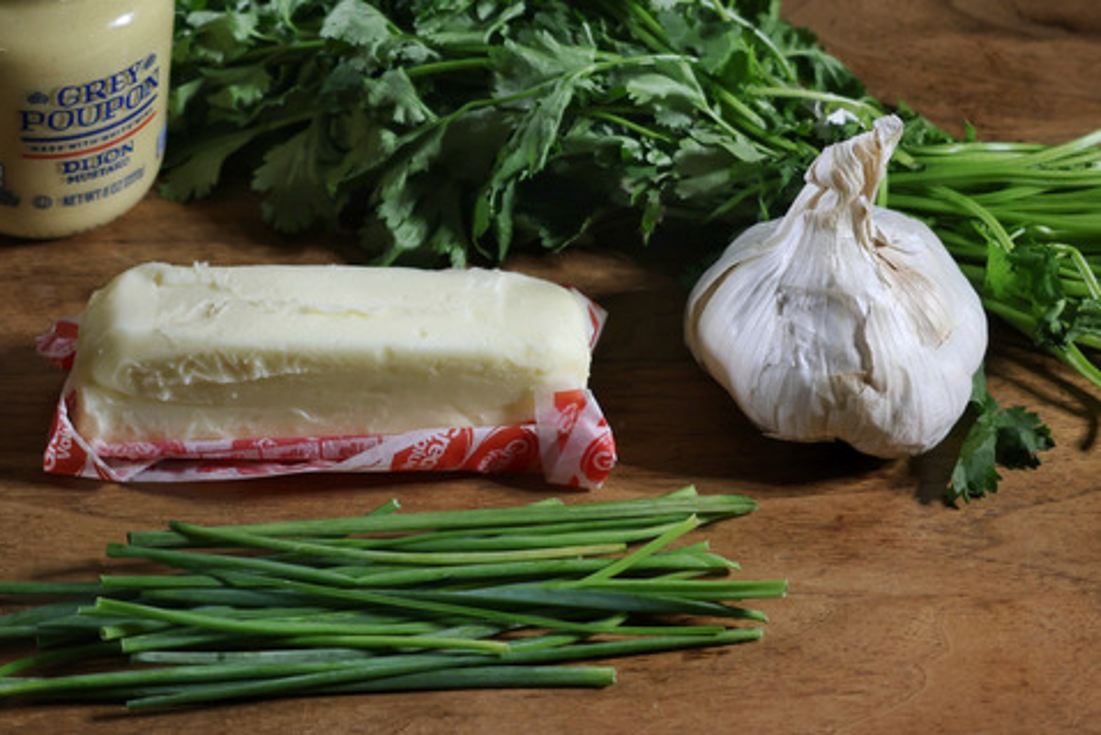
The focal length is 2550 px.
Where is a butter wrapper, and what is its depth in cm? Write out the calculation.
Location: (466, 448)
Edges: (47, 443), (613, 448)
Span in pixels = √((613 - 47)² + (448 - 443)²) = 566 px
Real span ≈ 13.4 cm
Distance from the camera = focal length · real span / span in pixels = 2550 · 13.4 / 566 = 60.4 cm
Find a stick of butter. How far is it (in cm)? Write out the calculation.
Location: (319, 351)
Edges: (74, 360), (590, 342)
Span in pixels = √((590 - 74)² + (360 - 342)²) = 516 px
Real span ≈ 12.1 cm
Distance from the camera = focal length · real span / span in pixels = 2550 · 12.1 / 516 = 59.8 cm
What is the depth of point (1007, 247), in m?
0.617
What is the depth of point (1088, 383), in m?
0.633
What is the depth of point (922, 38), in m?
0.722
